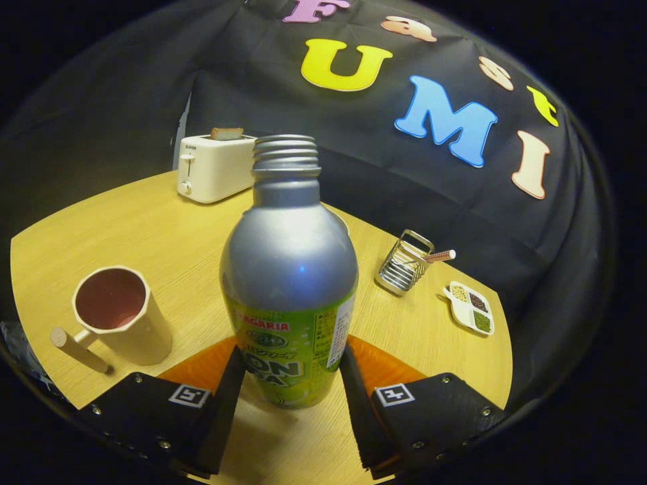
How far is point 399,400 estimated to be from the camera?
0.062 meters

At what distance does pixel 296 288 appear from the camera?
0.075 meters

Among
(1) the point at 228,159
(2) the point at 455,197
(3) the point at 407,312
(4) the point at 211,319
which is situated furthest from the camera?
(2) the point at 455,197

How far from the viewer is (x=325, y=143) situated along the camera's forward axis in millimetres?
679

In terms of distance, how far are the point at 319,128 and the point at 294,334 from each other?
0.758 meters

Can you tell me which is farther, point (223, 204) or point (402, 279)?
point (223, 204)

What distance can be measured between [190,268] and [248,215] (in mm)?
288

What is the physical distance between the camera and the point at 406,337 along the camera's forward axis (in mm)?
304

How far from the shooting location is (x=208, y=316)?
0.804 ft

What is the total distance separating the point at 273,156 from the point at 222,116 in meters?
0.967

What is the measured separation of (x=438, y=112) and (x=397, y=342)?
28.80 inches

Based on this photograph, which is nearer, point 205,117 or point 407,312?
point 407,312

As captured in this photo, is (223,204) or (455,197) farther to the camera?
(455,197)

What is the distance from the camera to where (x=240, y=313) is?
0.266 ft

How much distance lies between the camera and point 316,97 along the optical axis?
23.94 inches

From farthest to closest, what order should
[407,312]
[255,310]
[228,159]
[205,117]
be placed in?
[205,117], [228,159], [407,312], [255,310]

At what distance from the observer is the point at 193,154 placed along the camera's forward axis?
38.2 centimetres

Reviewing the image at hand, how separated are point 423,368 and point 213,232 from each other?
46.1 centimetres

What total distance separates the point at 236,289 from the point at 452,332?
1.381ft

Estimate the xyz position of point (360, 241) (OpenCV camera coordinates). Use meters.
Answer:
(0.087, -0.003, 0.509)

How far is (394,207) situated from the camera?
0.700m

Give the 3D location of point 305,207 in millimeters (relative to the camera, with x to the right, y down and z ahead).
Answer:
(-7, -16, 85)

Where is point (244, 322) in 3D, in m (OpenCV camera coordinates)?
(-0.032, 0.038, 0.082)
